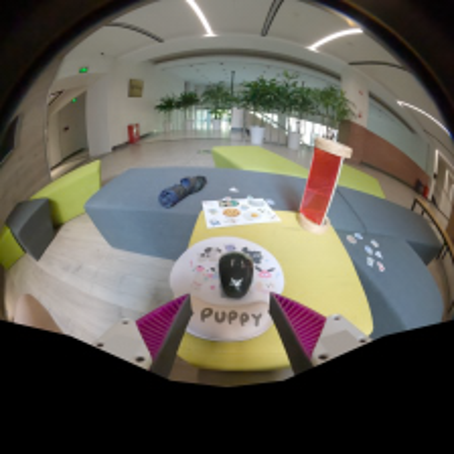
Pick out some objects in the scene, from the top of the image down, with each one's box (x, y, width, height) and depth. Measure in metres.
green potted plant: [237, 77, 45, 67], 2.925 m
green potted plant: [201, 83, 32, 47], 4.808 m
green potted plant: [314, 85, 41, 53], 2.836 m
green potted plant: [178, 91, 23, 39], 4.843 m
green potted plant: [154, 95, 24, 37], 4.890 m
red fire extinguisher box: [128, 124, 12, 20], 4.024 m
red transparent cylinder: [300, 140, 47, 85], 0.352 m
green upholstered bench: [213, 146, 172, 53], 1.181 m
dark blue rolled fabric: [158, 184, 30, 25], 0.605 m
black computer mouse: [219, 251, 34, 47], 0.294 m

